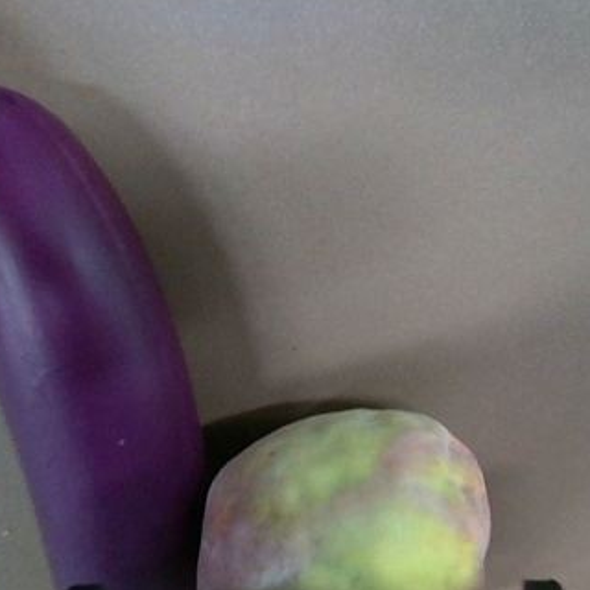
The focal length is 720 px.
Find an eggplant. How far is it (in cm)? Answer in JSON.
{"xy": [74, 412], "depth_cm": 14.7}
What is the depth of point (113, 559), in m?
0.160
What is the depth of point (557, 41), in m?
0.155
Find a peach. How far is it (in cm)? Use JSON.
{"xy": [345, 585], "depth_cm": 13.9}
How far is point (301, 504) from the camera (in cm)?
14.9
